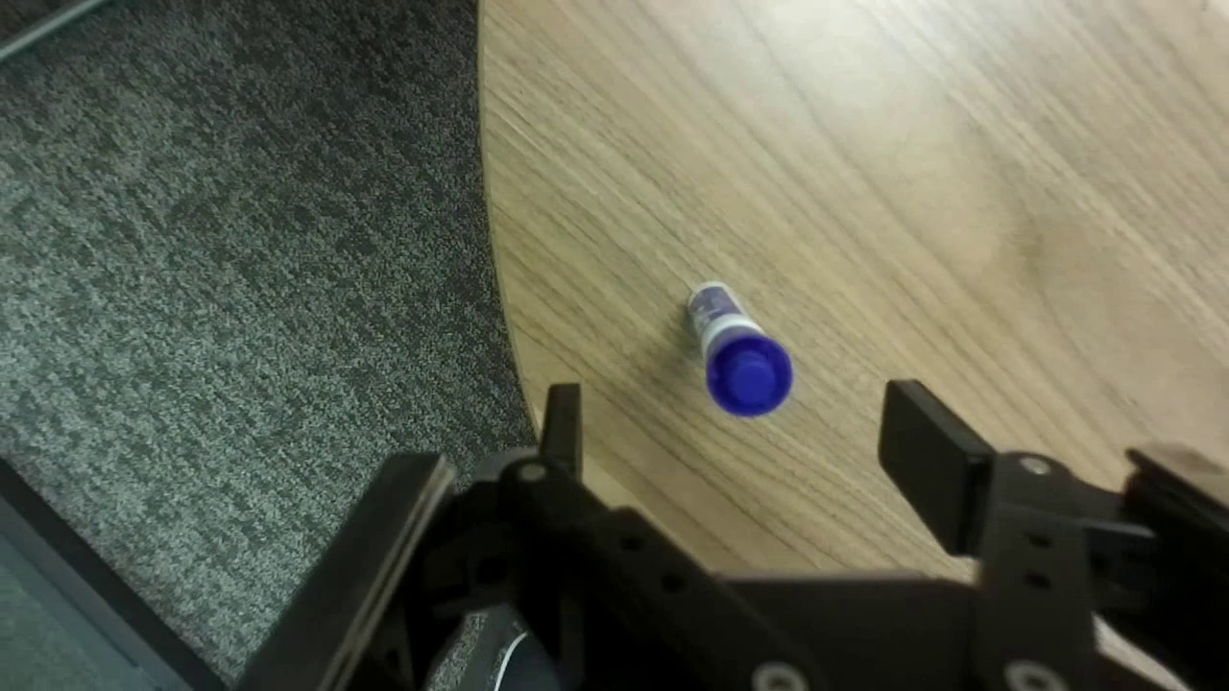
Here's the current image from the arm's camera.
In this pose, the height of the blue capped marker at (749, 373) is 80 mm.
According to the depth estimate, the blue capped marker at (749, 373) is 182 mm from the camera.
